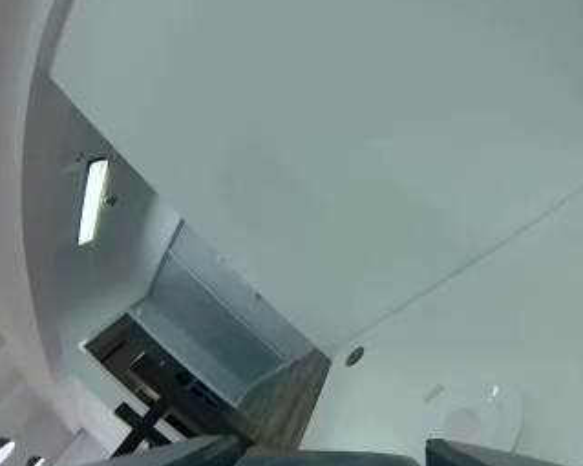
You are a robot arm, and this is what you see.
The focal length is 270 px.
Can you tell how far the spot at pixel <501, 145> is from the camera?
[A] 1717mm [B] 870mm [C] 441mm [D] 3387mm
C

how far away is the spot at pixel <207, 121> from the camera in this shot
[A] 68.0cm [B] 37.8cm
A

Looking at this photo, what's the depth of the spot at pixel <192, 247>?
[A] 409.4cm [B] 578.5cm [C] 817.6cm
A

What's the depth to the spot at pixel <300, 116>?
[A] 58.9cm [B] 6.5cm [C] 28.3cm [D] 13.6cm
A

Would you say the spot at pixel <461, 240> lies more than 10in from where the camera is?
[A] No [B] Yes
B

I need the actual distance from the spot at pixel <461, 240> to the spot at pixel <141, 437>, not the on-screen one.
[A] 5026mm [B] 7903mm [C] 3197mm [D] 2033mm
D

